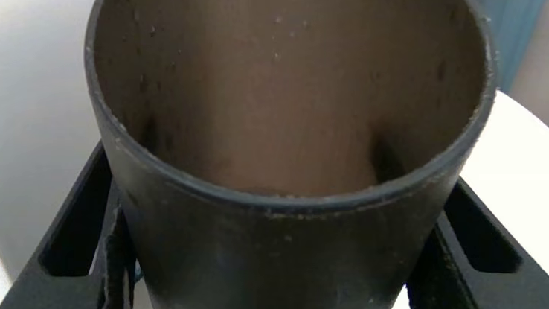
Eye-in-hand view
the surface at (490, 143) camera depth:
323 millimeters
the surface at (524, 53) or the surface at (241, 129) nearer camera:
the surface at (241, 129)
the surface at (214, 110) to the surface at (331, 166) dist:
38 millimeters
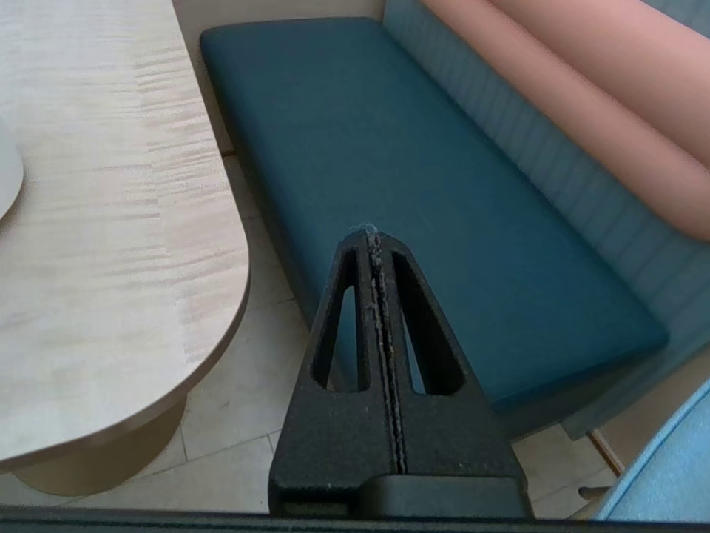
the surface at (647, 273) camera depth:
837 millimeters
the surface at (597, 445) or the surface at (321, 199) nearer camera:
the surface at (321, 199)
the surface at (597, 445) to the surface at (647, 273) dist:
452 millimeters
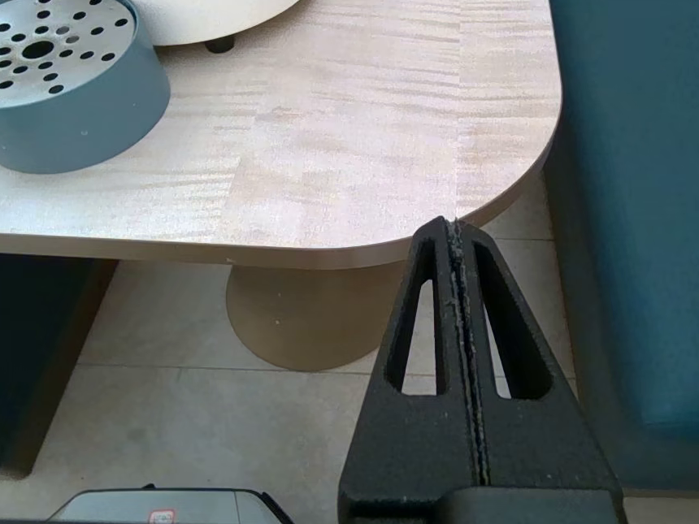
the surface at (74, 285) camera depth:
991 millimeters
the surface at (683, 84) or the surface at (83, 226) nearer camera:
the surface at (83, 226)
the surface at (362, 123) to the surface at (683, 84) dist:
667 millimeters
